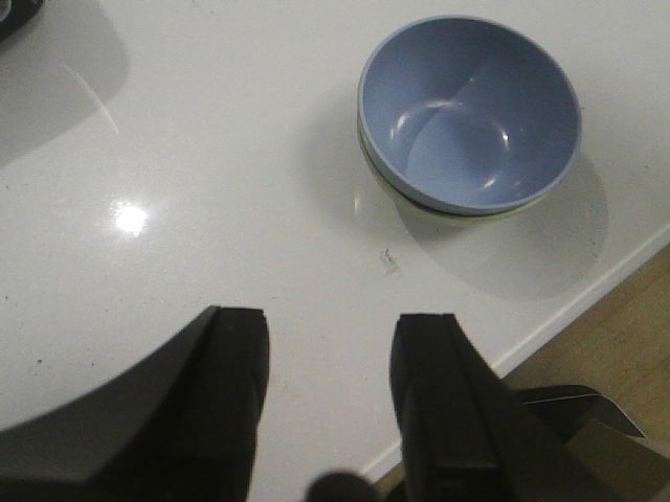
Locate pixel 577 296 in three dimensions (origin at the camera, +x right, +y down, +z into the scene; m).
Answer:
(0.159, 0.045, 0.340)

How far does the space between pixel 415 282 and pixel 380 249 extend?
33 millimetres

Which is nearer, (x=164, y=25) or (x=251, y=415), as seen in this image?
(x=251, y=415)

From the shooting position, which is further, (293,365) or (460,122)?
(460,122)

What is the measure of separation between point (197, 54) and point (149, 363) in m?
0.37

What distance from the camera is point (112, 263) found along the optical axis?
0.35 m

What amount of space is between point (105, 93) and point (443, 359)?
1.280 ft

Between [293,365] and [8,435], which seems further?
[293,365]

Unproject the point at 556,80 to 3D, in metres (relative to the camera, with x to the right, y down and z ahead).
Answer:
(0.138, -0.093, 0.324)

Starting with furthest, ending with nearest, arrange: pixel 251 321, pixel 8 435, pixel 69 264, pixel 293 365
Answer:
pixel 69 264
pixel 293 365
pixel 251 321
pixel 8 435

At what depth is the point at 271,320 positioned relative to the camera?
13.32 inches

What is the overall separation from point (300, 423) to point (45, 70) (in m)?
0.34

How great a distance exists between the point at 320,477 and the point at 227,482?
0.26 meters

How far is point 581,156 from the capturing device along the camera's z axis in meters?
0.37

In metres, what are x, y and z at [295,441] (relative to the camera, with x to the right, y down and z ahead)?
(-0.024, 0.130, 0.313)

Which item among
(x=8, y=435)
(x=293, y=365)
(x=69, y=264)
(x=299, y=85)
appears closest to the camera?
(x=8, y=435)

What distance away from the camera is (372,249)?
1.159 ft

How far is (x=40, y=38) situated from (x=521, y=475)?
485 millimetres

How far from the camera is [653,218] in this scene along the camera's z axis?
14.03 inches

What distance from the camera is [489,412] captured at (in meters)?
0.08

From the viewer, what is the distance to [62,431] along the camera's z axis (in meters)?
0.07

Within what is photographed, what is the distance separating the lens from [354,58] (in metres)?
0.41

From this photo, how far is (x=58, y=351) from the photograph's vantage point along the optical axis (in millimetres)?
335
